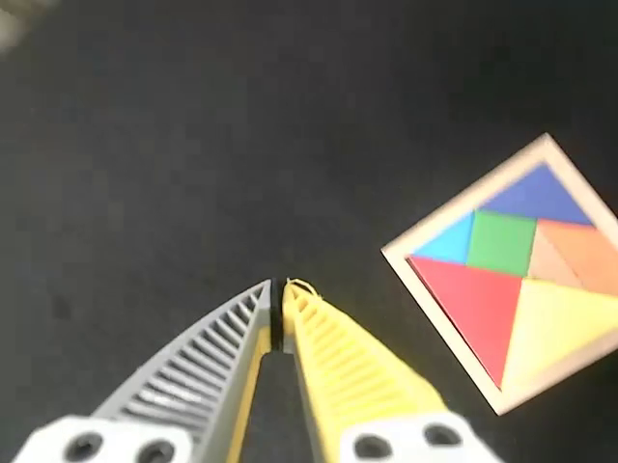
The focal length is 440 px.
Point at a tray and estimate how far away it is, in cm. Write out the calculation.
Pixel: (401, 258)
Opposite edges: (466, 189), (589, 363)
Span in pixels = √((589 − 466)² + (363 − 189)²) = 213 px
Real span ≈ 12.6 cm
Depth = focal length × real span ÷ span in pixels = 440 × 12.6 ÷ 213 = 26.0 cm
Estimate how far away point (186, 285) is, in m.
0.333
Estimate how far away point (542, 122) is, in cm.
27.0
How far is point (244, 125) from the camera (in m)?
0.317
